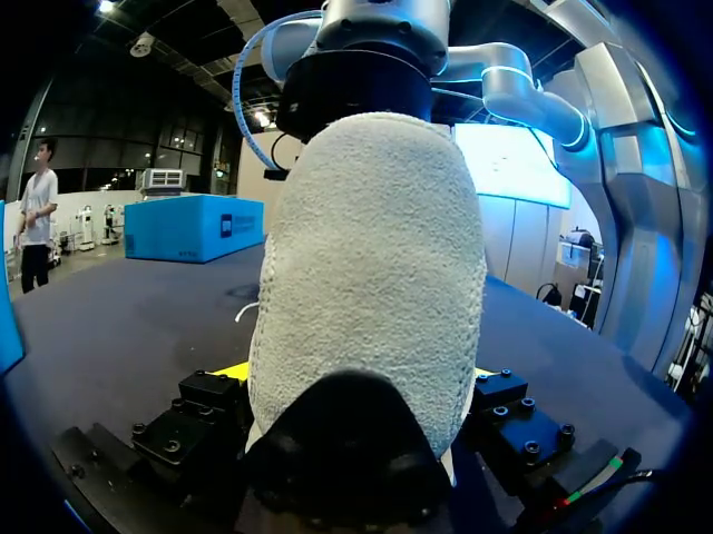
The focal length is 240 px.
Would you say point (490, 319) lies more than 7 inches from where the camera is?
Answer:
yep
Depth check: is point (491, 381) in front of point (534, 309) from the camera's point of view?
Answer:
yep
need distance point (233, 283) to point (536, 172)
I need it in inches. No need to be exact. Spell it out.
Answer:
eighty-two inches
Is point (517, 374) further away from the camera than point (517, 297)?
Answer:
nope
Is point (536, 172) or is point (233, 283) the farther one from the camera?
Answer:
point (536, 172)
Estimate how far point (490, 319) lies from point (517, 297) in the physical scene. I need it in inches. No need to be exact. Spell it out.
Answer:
six inches
